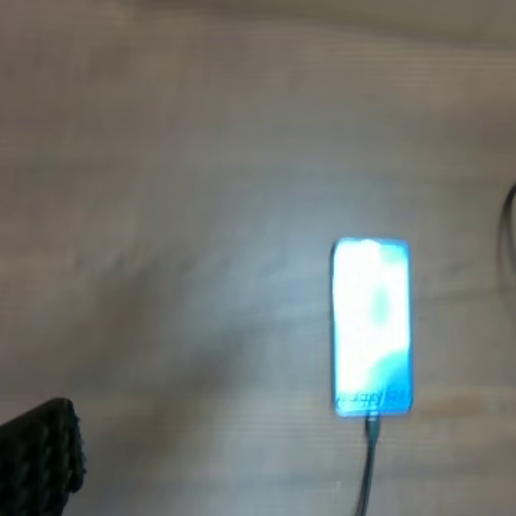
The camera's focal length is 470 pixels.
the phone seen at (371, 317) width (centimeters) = 7.6
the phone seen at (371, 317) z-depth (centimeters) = 44.0
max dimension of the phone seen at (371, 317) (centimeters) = 16.6
